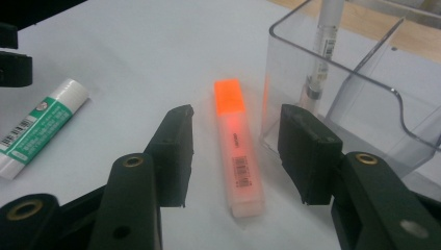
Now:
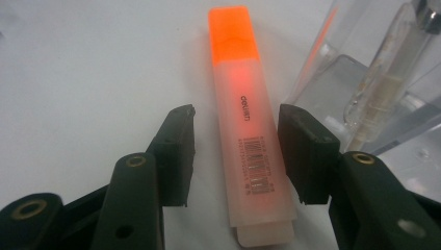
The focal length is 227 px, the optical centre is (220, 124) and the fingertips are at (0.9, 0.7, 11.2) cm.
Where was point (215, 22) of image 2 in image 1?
[218, 89]
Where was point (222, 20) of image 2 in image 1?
[222, 88]
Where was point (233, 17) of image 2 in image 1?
[229, 86]
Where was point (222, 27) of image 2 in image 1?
[222, 92]
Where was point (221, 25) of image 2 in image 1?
[222, 91]
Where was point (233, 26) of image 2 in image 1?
[229, 92]
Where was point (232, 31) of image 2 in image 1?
[229, 95]
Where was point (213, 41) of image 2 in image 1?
[217, 100]
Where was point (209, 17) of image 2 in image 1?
[214, 85]
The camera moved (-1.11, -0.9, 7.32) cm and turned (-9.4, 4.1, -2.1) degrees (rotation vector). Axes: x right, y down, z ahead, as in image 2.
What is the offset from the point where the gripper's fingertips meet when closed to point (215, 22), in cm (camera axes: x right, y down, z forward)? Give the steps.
Same point in image 1: (218, 89)
Lens distortion: small
With the camera's turn undone = (218, 89) rotated by (9.4, -4.1, 2.1) degrees = (203, 49)
Parallax in y = 49 - 22 = 27 px
Pixels from centre = 49 - 124 = -75 px
Depth = (focal length * move down - pixels from centre * move ahead) / parallax = (227 * (-0.9) - (-75) * 7.32) / 27 = (-204.3 - (-549)) / 27 = 344.7 / 27 = 12.8 cm
Right of the camera = (x - centre x) * depth / focal length = (215 - 220) * 12.8 / 227 = -0.3 cm
Down from the camera = (y - centre y) * depth / focal length = (22 - 124) * 12.8 / 227 = -5.8 cm
From the fingertips = (right, down, depth) - fingertips = (-0.3, -5.8, 12.8) - (0.9, 0.7, 11.2) = (-1.2, -6.5, 1.6) cm
Would closing now pinch that exact spot? no
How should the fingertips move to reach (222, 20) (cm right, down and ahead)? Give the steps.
Same point in image 1: (222, 88)
Lens distortion: small
With the camera's turn undone = (222, 88) rotated by (9.4, -4.1, 2.1) degrees = (208, 48)
Parallax in y = 48 - 20 = 28 px
Pixels from centre = 48 - 124 = -76 px
Depth = (focal length * move down - pixels from centre * move ahead) / parallax = (227 * (-0.9) - (-76) * 7.32) / 28 = (-204.3 - (-556.32)) / 28 = 352.02 / 28 = 12.6 cm
Right of the camera = (x - centre x) * depth / focal length = (222 - 220) * 12.6 / 227 = 0.1 cm
Down from the camera = (y - centre y) * depth / focal length = (20 - 124) * 12.6 / 227 = -5.8 cm
From the fingertips = (right, down, depth) - fingertips = (0.1, -5.8, 12.6) - (0.9, 0.7, 11.2) = (-0.8, -6.5, 1.4) cm
Would closing now pinch that exact spot? no
